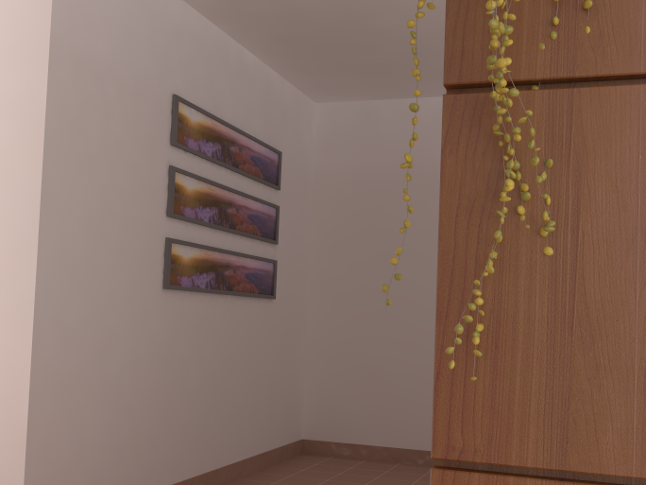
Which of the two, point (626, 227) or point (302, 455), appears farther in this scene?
point (302, 455)

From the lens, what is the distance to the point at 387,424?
223 inches

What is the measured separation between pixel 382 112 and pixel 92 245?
9.68 ft

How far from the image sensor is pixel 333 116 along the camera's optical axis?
19.8 feet

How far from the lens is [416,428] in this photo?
18.4ft

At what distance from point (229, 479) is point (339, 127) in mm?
2608

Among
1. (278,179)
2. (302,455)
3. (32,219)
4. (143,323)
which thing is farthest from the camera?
(302,455)

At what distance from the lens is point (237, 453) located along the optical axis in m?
4.83

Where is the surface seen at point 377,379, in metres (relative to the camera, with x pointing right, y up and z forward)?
(0.37, -0.94, 5.73)

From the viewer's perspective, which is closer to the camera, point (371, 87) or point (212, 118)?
point (212, 118)

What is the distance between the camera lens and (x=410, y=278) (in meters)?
5.73

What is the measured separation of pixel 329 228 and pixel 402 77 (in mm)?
1209

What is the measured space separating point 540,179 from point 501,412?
24 centimetres

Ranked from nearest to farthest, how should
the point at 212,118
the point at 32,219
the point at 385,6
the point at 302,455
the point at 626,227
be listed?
the point at 626,227 → the point at 32,219 → the point at 385,6 → the point at 212,118 → the point at 302,455

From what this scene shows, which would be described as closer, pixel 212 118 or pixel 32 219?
pixel 32 219

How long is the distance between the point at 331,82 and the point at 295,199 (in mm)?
806

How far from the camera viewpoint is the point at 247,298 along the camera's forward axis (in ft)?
16.3

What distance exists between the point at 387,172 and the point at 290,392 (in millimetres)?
1659

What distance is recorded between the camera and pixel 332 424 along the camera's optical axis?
5797mm

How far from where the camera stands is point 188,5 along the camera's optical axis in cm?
425

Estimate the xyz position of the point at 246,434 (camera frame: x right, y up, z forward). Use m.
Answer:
(-0.45, -1.15, 4.96)

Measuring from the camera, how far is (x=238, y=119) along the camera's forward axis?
482 cm

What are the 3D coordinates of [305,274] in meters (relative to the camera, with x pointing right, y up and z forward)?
(-0.12, -0.23, 5.90)
